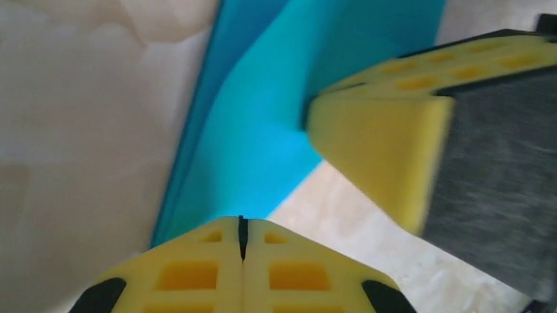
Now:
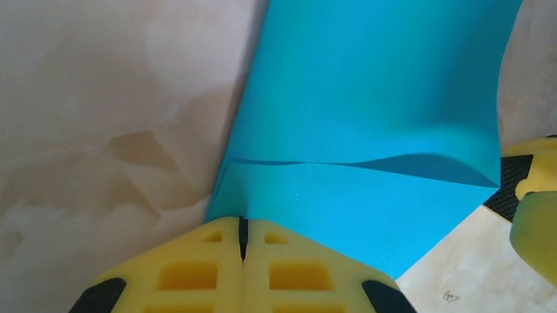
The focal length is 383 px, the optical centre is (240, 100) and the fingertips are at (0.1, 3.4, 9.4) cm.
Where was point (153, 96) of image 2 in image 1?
out of view
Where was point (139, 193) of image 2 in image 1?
[126, 15]
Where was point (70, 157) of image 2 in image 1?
out of view
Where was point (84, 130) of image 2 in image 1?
out of view
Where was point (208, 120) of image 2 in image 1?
out of view
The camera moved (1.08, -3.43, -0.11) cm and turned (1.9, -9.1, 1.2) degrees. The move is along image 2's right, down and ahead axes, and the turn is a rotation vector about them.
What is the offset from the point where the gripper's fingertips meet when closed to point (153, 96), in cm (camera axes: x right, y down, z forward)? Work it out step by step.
Match in image 1: out of view, so can't triangulate
Depth by eye ~ 7.9 cm
Right of the camera = (x - centre x) * depth / focal length = (153 - 240) * 7.9 / 383 = -1.8 cm
Down from the camera = (y - centre y) * depth / focal length = (96 - 100) * 7.9 / 383 = -0.1 cm
Offset = (right, down, depth) - fingertips = (-1.8, -0.1, 7.9) - (0.1, 3.4, 9.4) = (-1.9, -3.5, -1.5) cm
Between the fingers? no
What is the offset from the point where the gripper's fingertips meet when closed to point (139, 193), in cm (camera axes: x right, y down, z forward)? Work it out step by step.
Match in image 1: (126, 15)
Lens distortion: small
Without the rotation = (126, 15) rotated by (-1.9, 9.1, -1.2) degrees = (189, 33)
Shift in y = 33 - 193 = -160 px
Pixels from centre = 33 - 100 = -67 px
Depth = (focal length * move down - pixels from centre * move ahead) / shift = (383 * (-3.43) - (-67) * (-0.11)) / (-160) = (-1313.69 - 7.37) / (-160) = -1321.06 / (-160) = 8.3 cm
Right of the camera = (x - centre x) * depth / focal length = (139 - 240) * 8.3 / 383 = -2.2 cm
Down from the camera = (y - centre y) * depth / focal length = (193 - 100) * 8.3 / 383 = 2.0 cm
Offset = (right, down, depth) - fingertips = (-2.2, 2.0, 8.3) - (0.1, 3.4, 9.4) = (-2.3, -1.4, -1.1) cm
Between the fingers? maybe
